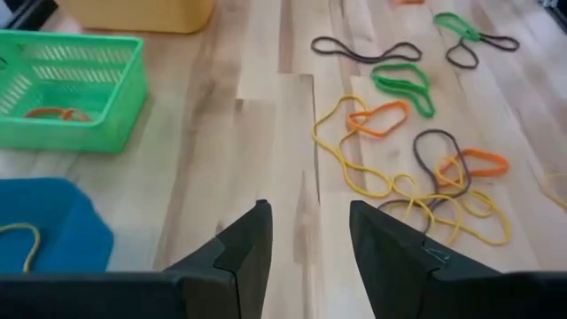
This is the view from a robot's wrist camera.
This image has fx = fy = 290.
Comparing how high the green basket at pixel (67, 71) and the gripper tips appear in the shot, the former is higher.
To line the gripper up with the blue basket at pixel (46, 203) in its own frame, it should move 18.4 cm to the left and 4.3 cm down.
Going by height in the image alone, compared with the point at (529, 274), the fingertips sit higher.
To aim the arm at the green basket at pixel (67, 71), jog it 24.6 cm to the left and 4.3 cm up.
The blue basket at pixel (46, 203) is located 20.8 cm from the end effector's fingertips.
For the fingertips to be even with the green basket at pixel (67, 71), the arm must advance 22.3 cm.
